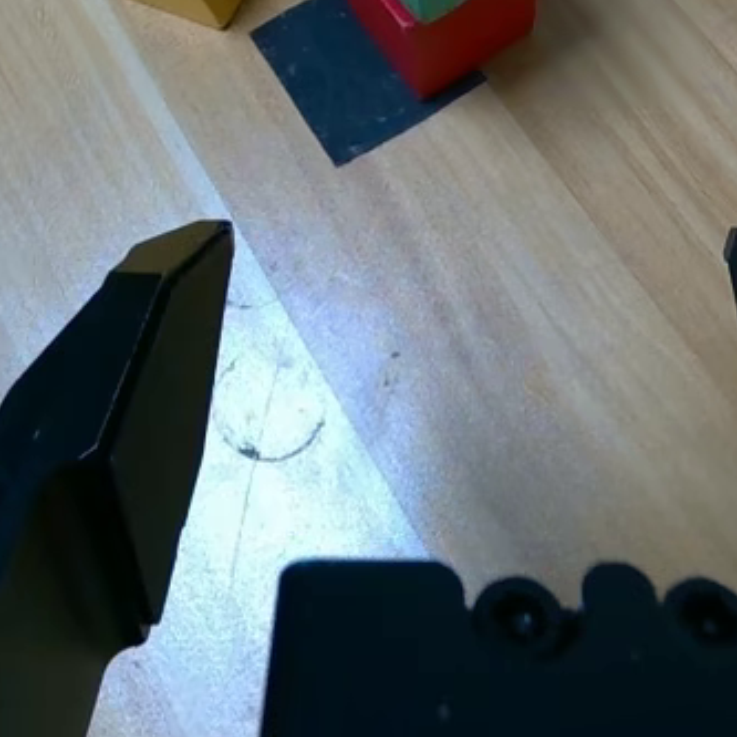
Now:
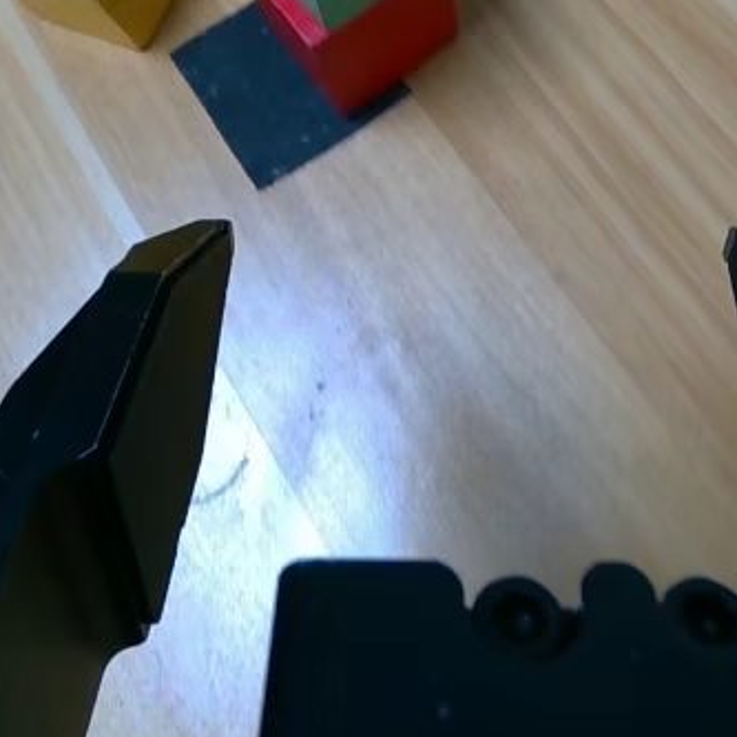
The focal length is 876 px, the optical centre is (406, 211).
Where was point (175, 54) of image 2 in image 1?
[255, 34]
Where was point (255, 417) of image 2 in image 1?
[332, 382]
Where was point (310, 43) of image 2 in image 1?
[404, 23]
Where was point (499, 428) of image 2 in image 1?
[568, 398]
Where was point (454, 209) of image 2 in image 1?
[526, 190]
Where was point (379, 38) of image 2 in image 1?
[463, 23]
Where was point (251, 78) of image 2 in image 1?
[328, 60]
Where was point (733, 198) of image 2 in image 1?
out of view
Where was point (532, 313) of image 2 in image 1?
[600, 290]
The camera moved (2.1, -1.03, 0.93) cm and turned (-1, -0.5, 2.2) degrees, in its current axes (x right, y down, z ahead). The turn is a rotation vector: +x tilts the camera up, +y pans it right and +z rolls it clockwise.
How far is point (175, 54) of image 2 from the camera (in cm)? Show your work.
Same point in image 1: (255, 34)
Lens distortion: small
Without the rotation = (255, 34) rotated by (1, 0.5, -2.2) degrees = (255, 24)
Shift in x = 255 − 175 = 80 px
Pixels from centre = 255 − 406 = -151 px
Depth = (focal length × move right − pixels from centre × move ahead) / shift = (876 × 2.1 − (-151) × 0.93) / 80 = (1839.6 − (-140.43)) / 80 = 1980.03 / 80 = 24.8 cm
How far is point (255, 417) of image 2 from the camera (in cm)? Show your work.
Same point in image 1: (332, 382)
Lens distortion: small
Without the rotation = (332, 382) rotated by (1, 0.5, -2.2) degrees = (346, 369)
Shift in x = 346 − 255 = 91 px
Pixels from centre = 346 − 406 = -60 px
Depth = (focal length × move right − pixels from centre × move ahead) / shift = (876 × 2.1 − (-60) × 0.93) / 91 = (1839.6 − (-55.8)) / 91 = 1895.4 / 91 = 20.8 cm
